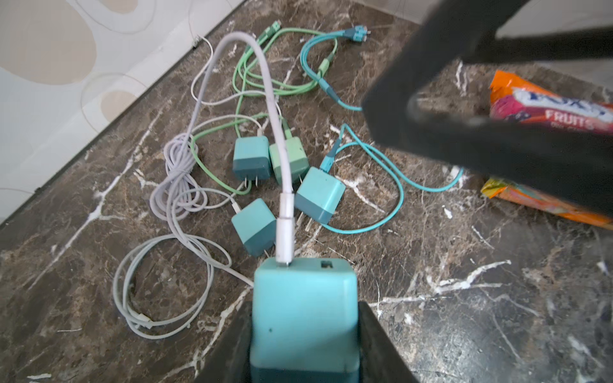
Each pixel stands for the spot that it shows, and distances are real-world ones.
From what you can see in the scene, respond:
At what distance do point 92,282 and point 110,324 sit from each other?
5.3 centimetres

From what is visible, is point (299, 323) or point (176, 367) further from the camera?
point (176, 367)

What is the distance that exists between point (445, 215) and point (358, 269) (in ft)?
0.367

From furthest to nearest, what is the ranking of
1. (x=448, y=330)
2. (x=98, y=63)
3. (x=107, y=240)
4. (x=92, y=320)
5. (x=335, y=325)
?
(x=98, y=63), (x=107, y=240), (x=92, y=320), (x=448, y=330), (x=335, y=325)

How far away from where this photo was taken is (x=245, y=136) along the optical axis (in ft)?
0.979

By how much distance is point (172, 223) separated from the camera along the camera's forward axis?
9.86 inches

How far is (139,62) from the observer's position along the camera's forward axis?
1.160 feet

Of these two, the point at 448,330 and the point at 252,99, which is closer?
the point at 448,330

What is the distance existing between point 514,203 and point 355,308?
0.264 metres

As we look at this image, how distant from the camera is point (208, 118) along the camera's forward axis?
0.314 m

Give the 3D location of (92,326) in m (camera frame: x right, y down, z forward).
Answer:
(-0.227, 0.135, 0.229)

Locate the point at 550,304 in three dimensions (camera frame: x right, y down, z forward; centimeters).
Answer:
(23.0, 9.8, 19.8)

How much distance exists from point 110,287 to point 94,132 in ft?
0.814

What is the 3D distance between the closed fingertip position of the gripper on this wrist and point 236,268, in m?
0.164

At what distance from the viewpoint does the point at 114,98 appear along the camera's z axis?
349 mm

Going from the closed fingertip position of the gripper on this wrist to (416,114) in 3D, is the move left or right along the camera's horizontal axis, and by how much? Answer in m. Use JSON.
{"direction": "right", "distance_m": 0.030}

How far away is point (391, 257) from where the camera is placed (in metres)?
0.225

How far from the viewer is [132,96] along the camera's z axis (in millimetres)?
366

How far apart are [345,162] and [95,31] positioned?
0.386 m

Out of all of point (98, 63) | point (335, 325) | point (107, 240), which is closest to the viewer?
point (335, 325)

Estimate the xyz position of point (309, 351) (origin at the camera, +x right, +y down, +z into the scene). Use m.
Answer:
(0.002, 0.053, 0.075)

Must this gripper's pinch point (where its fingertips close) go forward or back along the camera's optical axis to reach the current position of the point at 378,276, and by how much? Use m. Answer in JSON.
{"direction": "forward", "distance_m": 0.126}

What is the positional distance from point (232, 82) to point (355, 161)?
22.5 centimetres

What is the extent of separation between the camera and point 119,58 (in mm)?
333

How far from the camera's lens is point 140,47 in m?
0.346

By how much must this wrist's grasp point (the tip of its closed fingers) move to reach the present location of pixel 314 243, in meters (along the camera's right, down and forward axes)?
(0.012, 0.003, 0.144)
